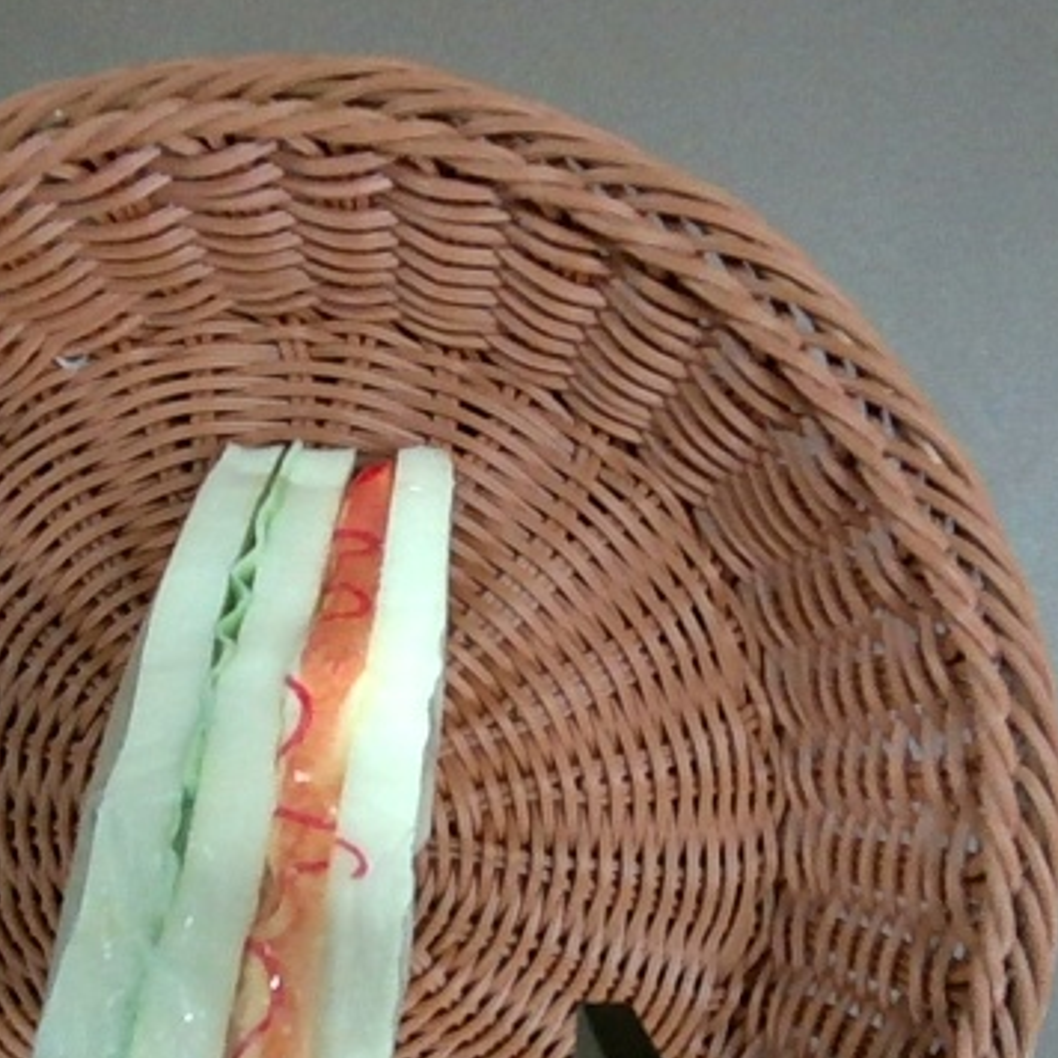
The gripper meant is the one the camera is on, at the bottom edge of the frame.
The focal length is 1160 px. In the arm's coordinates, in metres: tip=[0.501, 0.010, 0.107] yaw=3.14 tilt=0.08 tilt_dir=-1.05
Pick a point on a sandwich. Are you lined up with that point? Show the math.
Sandwich: at (254, 919)
Where the gripper would land: (309, 1035)
Error right in the picture ≈ -0.008 m
Error up in the picture ≈ 0.016 m
Picture right, in the arm's axes = (cos(yaw), sin(yaw)) = (cos(3.14), sin(3.14)) = (-1.000, 0.002)
Picture up, in the arm's axes = (-sin(yaw), cos(yaw)) = (-0.002, -1.000)
Move = error right * picture right + error up * picture up = -0.008 * (-1.000, 0.002) + 0.016 * (-0.002, -1.000) = (0.008, -0.016) m
Target = tip + move = (0.501, 0.010) + (0.008, -0.016) = (0.509, -0.006) m
Length of the move = sqrt(0.008^2 + (-0.016)^2) = 0.018 m
Lined up (within 0.02 m)? 0.018 < 0.02, so yes
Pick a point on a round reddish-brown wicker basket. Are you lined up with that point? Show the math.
Round reddish-brown wicker basket: at (741, 682)
Where the gripper would land: (309, 1035)
Error right in the picture ≈ 0.083 m
Error up in the picture ≈ 0.039 m
Picture right, in the arm's axes = (cos(yaw), sin(yaw)) = (cos(3.14), sin(3.14)) = (-1.000, 0.002)
Picture up, in the arm's axes = (-sin(yaw), cos(yaw)) = (-0.002, -1.000)
Move = error right * picture right + error up * picture up = 0.083 * (-1.000, 0.002) + 0.039 * (-0.002, -1.000) = (-0.083, -0.039) m
Target = tip + move = (0.501, 0.010) + (-0.083, -0.039) = (0.418, -0.029) m
Length of the move = sqrt((-0.083)^2 + (-0.039)^2) = 0.092 m
Lined up (within 0.02 m)? 0.092 >= 0.02, so no
